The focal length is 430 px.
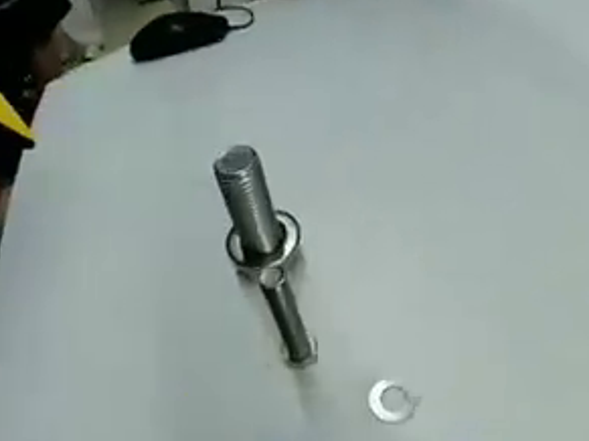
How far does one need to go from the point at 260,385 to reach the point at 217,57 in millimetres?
328

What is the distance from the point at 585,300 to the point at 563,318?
0.018 m

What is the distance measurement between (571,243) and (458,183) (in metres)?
0.074

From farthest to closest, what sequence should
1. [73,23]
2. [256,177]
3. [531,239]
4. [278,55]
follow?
1. [73,23]
2. [278,55]
3. [531,239]
4. [256,177]

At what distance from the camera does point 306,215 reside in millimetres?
234

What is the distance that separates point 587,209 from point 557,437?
5.41 inches

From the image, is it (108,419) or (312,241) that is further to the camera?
(312,241)

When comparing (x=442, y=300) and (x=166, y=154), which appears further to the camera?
(x=166, y=154)

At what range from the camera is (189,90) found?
0.361 m

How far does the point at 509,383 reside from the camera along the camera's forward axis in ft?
0.502

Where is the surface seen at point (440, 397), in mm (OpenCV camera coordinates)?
(59, 72, 156)

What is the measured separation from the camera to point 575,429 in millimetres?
132

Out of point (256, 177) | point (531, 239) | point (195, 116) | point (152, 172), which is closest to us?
point (256, 177)

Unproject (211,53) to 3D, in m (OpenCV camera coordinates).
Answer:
(-0.086, -0.170, 0.406)

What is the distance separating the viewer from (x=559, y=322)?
0.544 ft

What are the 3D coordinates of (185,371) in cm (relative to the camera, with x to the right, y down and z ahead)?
(-5.2, 6.8, 18.3)

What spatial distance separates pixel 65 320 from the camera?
0.706ft

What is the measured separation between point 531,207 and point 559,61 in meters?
0.208

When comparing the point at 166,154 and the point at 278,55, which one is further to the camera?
the point at 278,55

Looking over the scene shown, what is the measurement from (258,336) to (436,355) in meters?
0.080

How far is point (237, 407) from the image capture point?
0.551 ft

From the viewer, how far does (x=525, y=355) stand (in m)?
0.160

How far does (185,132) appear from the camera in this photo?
31.3 cm
